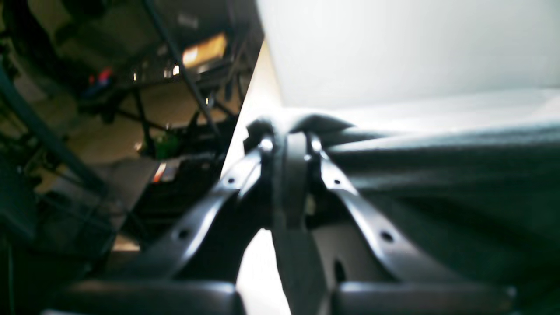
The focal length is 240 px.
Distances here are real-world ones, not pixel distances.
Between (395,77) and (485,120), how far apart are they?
0.232 metres

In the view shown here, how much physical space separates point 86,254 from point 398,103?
866 millimetres

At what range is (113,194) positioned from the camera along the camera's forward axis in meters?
0.662

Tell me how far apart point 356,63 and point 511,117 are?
37.8cm

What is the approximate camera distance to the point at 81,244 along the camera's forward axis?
21.22 inches

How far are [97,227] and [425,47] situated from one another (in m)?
0.919

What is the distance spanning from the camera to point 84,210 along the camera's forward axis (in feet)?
1.983

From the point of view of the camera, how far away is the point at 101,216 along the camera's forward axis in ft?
1.980

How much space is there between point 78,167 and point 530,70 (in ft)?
3.921

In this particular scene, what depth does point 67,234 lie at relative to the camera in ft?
1.799

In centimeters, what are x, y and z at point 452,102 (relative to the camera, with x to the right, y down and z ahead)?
(44.6, -15.4, 62.8)

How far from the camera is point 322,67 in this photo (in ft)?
2.109

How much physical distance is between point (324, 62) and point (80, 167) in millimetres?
722

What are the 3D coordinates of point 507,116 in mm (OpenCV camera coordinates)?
(518, -101, 544)

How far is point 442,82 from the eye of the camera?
62.5cm

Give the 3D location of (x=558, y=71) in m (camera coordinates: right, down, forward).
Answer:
(0.669, -0.216, 0.565)

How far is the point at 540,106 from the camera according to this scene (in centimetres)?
54.0

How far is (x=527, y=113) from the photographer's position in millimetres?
535
